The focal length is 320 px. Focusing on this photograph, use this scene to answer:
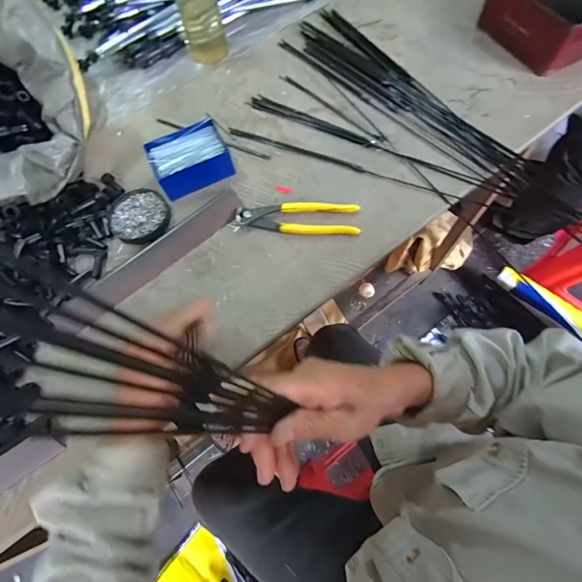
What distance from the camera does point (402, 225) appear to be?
44.2cm

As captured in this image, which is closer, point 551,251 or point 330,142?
point 330,142

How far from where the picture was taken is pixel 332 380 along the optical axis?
216 millimetres

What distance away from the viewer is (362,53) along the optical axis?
0.595 m

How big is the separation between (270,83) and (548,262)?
1160mm

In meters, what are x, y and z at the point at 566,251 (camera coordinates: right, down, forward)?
(0.933, -0.135, 1.094)

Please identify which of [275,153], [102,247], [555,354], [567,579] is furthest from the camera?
[275,153]

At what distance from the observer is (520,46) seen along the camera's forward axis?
1.823ft

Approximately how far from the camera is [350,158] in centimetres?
49.6

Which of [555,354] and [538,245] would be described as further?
[538,245]

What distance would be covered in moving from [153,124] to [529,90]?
0.636 meters

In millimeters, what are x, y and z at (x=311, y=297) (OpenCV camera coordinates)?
(26, 8, 413)

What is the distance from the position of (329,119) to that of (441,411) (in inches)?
18.48

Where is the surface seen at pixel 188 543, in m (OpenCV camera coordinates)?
(-0.312, 0.770, 0.988)

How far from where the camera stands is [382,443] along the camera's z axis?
520 millimetres

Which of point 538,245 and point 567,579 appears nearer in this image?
point 567,579

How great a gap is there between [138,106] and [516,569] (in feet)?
2.436

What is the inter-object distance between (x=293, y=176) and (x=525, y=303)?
41.45 inches

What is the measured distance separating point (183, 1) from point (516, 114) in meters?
0.578

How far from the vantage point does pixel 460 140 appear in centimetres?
48.9

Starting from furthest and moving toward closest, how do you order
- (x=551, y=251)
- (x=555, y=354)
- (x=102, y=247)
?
(x=551, y=251), (x=102, y=247), (x=555, y=354)

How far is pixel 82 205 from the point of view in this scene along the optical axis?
0.468m

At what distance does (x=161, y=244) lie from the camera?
43.7 cm
